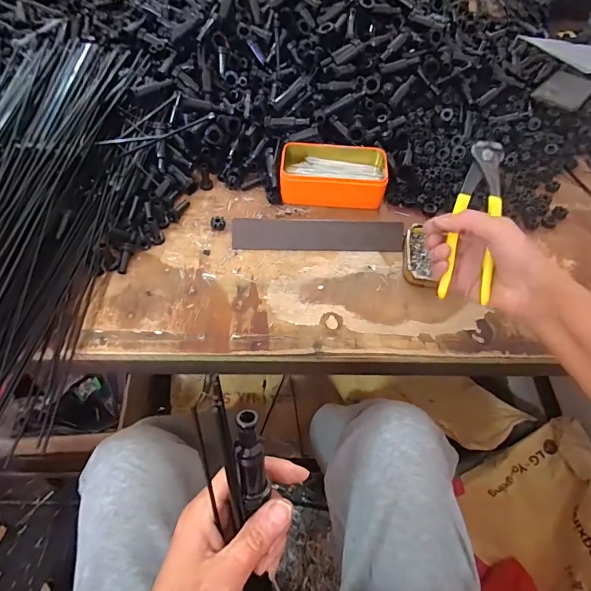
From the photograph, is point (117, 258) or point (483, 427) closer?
point (117, 258)

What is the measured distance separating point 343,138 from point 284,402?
30.39 inches

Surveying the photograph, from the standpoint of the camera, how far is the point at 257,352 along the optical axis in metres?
0.466

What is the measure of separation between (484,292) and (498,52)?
572 mm

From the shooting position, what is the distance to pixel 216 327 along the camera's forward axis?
479 millimetres

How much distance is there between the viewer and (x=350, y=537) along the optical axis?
462 mm

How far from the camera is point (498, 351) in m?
0.469

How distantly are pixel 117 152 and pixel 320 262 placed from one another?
0.302 metres

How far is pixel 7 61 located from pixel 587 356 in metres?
0.828

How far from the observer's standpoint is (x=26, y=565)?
0.944 meters

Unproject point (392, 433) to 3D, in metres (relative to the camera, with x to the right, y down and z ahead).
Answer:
(0.104, 0.148, 0.462)

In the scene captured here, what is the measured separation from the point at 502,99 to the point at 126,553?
0.806m

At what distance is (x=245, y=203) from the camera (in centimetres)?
59.3

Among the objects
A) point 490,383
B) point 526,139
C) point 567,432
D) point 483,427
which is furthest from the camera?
point 490,383

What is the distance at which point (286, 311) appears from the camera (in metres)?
0.496

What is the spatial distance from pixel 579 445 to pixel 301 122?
78.6cm

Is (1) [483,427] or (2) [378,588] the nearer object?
(2) [378,588]

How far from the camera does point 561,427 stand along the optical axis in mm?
876

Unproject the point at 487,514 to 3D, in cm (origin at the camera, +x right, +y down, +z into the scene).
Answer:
(42.9, 49.0, 96.1)

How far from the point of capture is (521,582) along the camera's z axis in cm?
88.2

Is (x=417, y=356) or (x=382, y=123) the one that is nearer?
(x=417, y=356)

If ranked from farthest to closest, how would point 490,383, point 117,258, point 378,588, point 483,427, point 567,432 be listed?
point 490,383 > point 483,427 > point 567,432 > point 117,258 > point 378,588

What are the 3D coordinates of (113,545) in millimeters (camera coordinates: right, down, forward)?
(-173, 238, 408)
